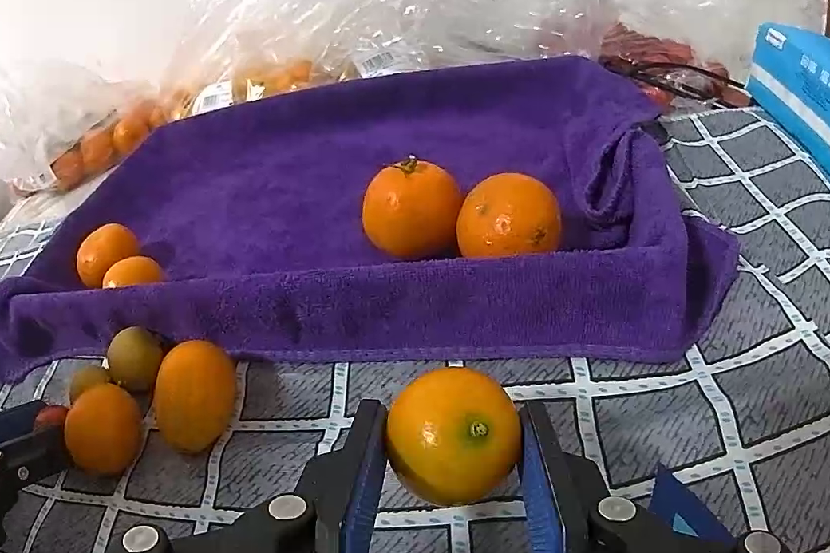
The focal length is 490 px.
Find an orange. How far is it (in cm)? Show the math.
Location: (453, 436)
Opposite edges: (398, 476), (507, 395)
Apparent span = sqrt((507 - 398)^2 + (476 - 395)^2) = 136 px
Actual span ≈ 3.0 cm
Depth = focal length * actual span / apparent span = 490 * 3.0 / 136 = 10.8 cm
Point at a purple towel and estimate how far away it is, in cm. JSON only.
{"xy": [245, 199], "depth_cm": 27.7}
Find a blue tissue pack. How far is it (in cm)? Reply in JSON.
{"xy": [804, 73], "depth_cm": 21.1}
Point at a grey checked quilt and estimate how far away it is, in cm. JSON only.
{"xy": [795, 400], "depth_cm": 12.4}
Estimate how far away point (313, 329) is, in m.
0.169
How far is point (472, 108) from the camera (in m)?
0.307
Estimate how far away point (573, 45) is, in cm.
30.9
